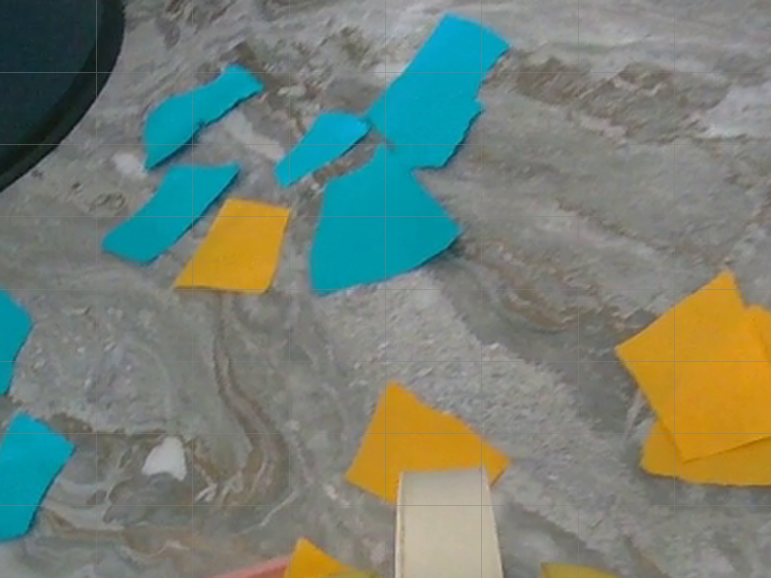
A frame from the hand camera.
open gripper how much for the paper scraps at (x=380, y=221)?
0.063 m
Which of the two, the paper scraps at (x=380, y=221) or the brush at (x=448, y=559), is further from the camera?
the paper scraps
